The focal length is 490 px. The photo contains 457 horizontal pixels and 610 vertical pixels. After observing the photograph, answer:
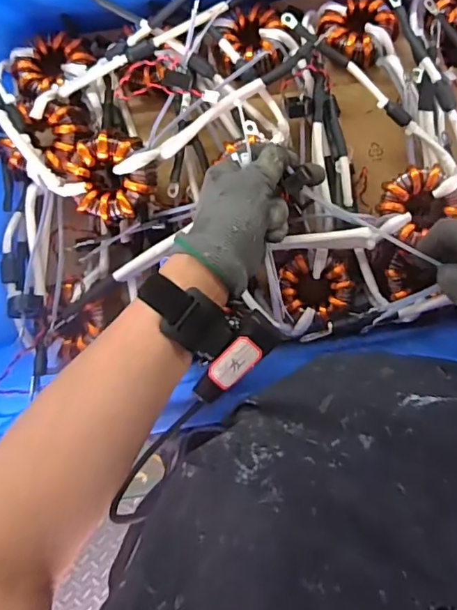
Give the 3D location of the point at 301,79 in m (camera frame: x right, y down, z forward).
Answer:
(0.071, -0.223, 0.443)

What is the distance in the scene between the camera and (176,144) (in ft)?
1.471

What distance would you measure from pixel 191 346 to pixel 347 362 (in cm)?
10.7

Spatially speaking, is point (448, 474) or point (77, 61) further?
point (77, 61)

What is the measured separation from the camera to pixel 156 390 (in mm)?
358

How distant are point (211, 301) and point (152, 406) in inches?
2.95

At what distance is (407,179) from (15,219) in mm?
382

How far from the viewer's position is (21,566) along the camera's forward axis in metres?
0.324

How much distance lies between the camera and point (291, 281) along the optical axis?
1.562 feet

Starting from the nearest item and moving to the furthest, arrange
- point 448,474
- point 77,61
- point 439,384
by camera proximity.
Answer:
point 448,474
point 439,384
point 77,61

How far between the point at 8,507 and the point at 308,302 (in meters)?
0.264

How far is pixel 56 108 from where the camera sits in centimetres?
47.2

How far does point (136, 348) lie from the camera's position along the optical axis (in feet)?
1.145

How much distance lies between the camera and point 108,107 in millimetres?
485

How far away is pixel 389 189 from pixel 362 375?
6.71 inches

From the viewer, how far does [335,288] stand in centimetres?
46.9

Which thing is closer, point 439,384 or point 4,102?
point 439,384

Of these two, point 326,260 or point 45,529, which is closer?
point 45,529

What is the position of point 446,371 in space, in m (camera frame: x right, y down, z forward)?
(0.143, 0.039, 0.321)

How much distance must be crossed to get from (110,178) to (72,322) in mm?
140

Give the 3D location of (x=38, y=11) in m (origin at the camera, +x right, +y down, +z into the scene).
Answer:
(-0.204, -0.316, 0.501)

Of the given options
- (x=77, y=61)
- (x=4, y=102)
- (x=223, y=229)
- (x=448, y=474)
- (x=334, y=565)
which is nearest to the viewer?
(x=334, y=565)

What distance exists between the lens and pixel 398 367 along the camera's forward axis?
0.331 metres
